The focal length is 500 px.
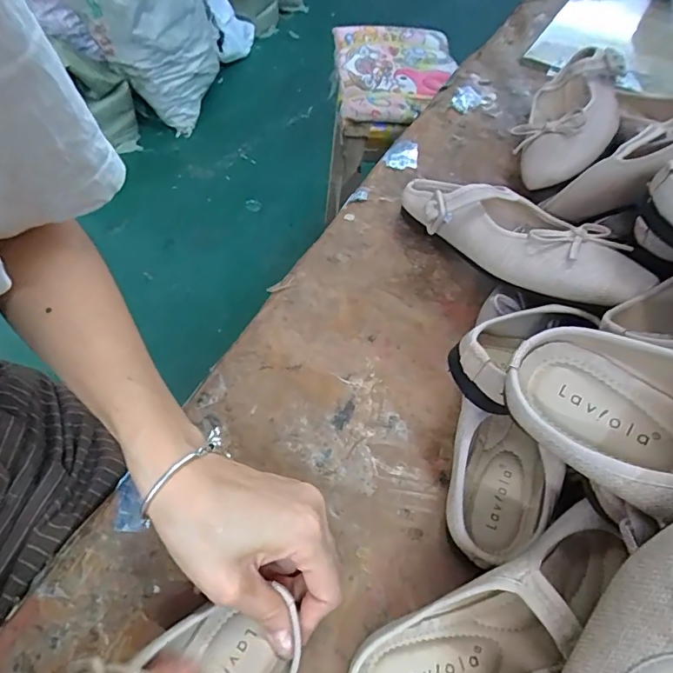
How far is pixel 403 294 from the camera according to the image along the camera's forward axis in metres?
0.443

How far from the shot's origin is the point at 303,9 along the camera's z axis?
2.377 m

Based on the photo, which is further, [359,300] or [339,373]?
[359,300]

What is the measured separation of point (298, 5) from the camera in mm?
2400

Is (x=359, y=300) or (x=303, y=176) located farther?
(x=303, y=176)

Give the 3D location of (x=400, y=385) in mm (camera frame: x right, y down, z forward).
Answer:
(49, 38, 387)

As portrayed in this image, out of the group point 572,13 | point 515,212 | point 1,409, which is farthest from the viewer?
point 572,13

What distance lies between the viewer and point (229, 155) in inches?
67.81

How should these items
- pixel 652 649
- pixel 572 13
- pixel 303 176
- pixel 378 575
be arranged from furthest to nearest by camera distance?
pixel 303 176, pixel 572 13, pixel 378 575, pixel 652 649

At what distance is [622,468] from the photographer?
0.212 m

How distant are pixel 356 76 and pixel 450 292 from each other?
73.4 centimetres

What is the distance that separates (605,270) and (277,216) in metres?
1.326

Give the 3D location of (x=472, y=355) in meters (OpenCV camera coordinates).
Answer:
(0.080, 0.011, 0.296)

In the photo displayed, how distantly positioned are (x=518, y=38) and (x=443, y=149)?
0.903 feet

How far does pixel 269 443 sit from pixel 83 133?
0.223 meters

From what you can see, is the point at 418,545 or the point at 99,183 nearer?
the point at 99,183

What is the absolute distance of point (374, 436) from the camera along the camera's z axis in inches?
14.40

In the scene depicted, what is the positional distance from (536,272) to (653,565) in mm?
213

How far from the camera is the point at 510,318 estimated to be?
32.5 centimetres

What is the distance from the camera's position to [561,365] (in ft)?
0.843

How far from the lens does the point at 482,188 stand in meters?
0.389

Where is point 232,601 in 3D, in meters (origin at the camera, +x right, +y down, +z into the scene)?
(-0.053, 0.135, 0.256)

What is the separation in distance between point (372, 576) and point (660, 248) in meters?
0.302
